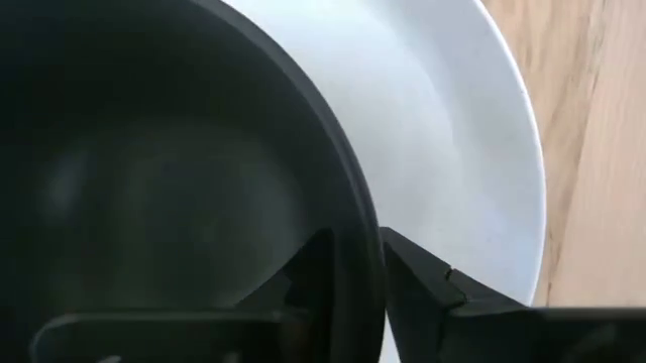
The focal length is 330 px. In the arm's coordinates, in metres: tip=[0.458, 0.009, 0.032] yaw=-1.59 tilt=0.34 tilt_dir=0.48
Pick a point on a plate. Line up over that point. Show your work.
Plate: at (455, 151)
Going straight down, the gripper lands at: (355, 239)
Offset right in the picture ~ 0.038 m
Offset up in the picture ~ 0.031 m
Picture right, in the arm's axes = (cos(yaw), sin(yaw)) = (cos(-1.59), sin(-1.59)) = (-0.019, -1.000)
Picture up, in the arm's axes = (-sin(yaw), cos(yaw)) = (1.000, -0.019)
Move = offset right * picture right + offset up * picture up = 0.038 * (-0.019, -1.000) + 0.031 * (1.000, -0.019) = (0.030, -0.039) m
Goal = tip + move = (0.458, 0.009) + (0.030, -0.039) = (0.488, -0.030) m
Distance to move = sqrt(0.030**2 + (-0.039)**2) = 0.049 m
Lined up to begin with (within 0.02 m)? 0.049 >= 0.02, so no
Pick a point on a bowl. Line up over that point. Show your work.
Bowl: at (151, 182)
Going straight down, the gripper lands at: (355, 239)
Offset right in the picture ~ -0.086 m
Offset up in the picture ~ 0.017 m
Picture right, in the arm's axes = (cos(yaw), sin(yaw)) = (cos(-1.59), sin(-1.59)) = (-0.019, -1.000)
Picture up, in the arm's axes = (-sin(yaw), cos(yaw)) = (1.000, -0.019)
Move = offset right * picture right + offset up * picture up = -0.086 * (-0.019, -1.000) + 0.017 * (1.000, -0.019) = (0.019, 0.086) m
Goal = tip + move = (0.458, 0.009) + (0.019, 0.086) = (0.477, 0.095) m
Distance to move = sqrt(0.019**2 + 0.086**2) = 0.088 m
Lined up to begin with (within 0.02 m)? 0.088 >= 0.02, so no
